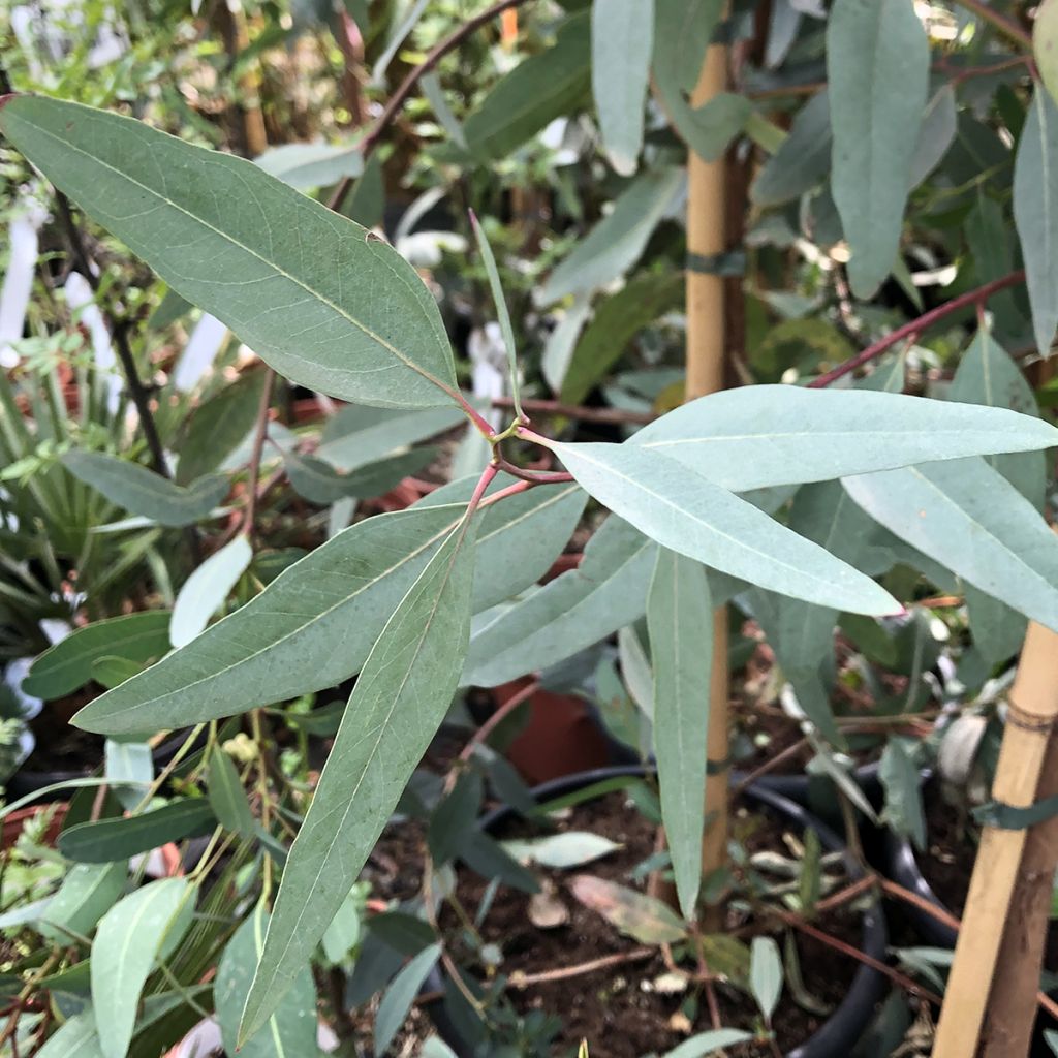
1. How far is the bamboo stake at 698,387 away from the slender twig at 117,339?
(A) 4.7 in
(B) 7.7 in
B
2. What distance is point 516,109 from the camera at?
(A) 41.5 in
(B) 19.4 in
B
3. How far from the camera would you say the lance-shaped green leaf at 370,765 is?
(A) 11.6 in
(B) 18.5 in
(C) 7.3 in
A
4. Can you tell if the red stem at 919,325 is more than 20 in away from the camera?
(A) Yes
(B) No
B
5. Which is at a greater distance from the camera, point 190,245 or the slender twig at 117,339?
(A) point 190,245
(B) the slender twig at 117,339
B
